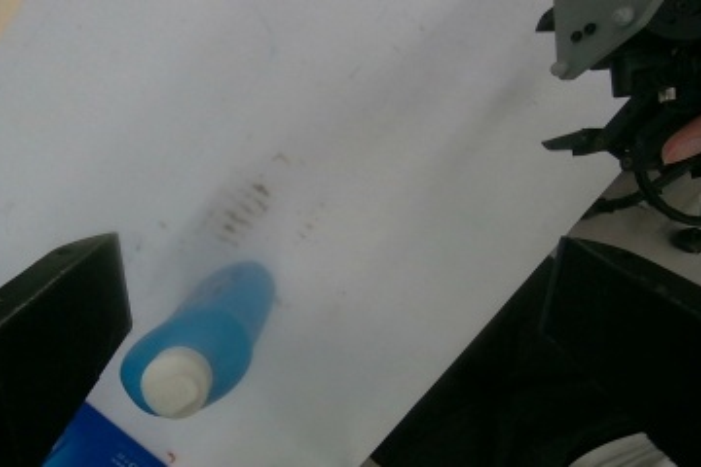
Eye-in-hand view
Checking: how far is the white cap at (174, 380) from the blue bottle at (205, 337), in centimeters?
~3.0 centimeters
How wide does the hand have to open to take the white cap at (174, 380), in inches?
Close to 1.3 inches.
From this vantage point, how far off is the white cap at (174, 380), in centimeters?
Close to 19.4 centimeters.
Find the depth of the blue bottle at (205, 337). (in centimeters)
Depth: 21.9 centimeters.
